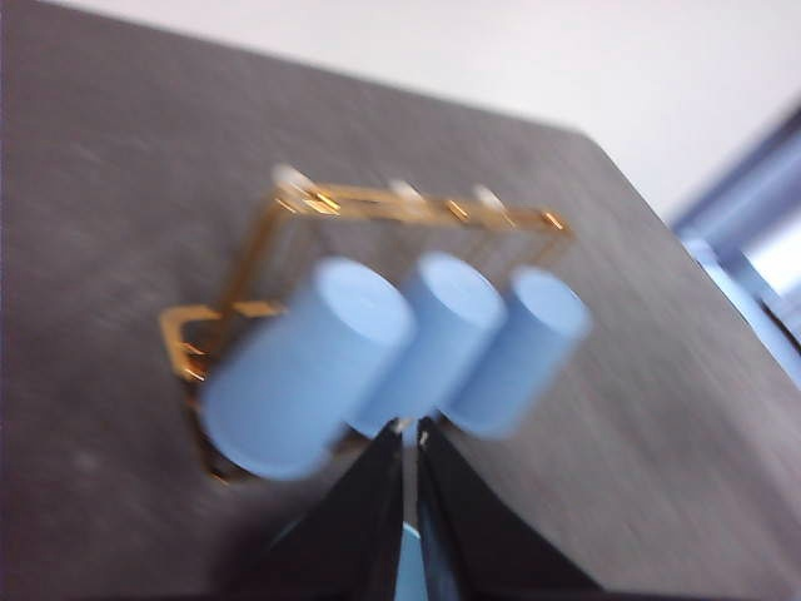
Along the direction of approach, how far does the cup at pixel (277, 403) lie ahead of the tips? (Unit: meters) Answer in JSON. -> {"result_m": 0.149}
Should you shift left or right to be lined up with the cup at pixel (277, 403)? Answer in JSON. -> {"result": "left"}
